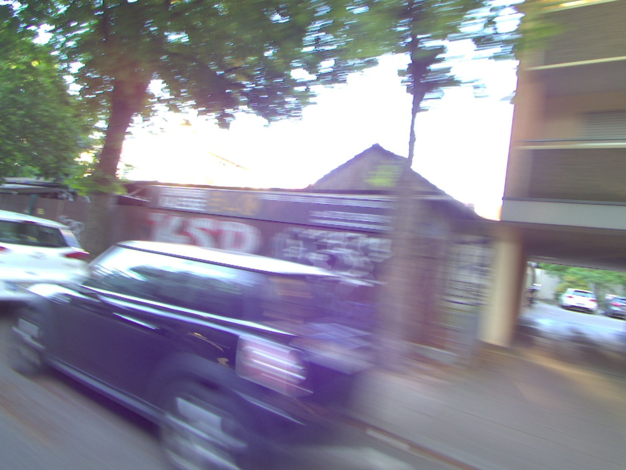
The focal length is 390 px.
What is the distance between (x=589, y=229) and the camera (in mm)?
7380

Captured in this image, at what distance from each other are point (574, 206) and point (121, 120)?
10.8m

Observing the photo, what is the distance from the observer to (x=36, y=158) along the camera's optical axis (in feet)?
47.4

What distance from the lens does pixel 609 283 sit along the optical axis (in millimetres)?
34634

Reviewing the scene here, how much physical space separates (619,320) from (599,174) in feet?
66.8

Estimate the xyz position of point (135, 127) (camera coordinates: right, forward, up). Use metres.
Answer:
(-5.47, 12.08, 3.17)

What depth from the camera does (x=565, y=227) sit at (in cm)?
758

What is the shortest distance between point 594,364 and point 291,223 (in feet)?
21.7

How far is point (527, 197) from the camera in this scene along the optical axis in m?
7.75

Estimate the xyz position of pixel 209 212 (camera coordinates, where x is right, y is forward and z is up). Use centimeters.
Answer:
(-236, 890, 50)

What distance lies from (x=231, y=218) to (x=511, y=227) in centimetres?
610

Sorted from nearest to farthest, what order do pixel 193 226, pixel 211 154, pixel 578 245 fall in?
pixel 193 226 < pixel 578 245 < pixel 211 154

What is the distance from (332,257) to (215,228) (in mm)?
3084

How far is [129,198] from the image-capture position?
67.1 feet

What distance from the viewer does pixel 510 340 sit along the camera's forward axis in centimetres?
914

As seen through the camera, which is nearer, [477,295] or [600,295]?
[477,295]

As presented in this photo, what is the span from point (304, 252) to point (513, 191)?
15.3 feet

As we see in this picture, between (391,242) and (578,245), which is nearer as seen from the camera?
(391,242)

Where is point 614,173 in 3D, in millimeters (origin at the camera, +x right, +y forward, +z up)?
(5537, 7043, 1085)

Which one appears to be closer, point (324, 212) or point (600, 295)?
point (324, 212)

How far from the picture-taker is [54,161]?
1500 cm

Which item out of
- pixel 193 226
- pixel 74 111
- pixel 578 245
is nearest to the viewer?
pixel 193 226

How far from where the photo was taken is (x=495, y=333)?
26.9 feet
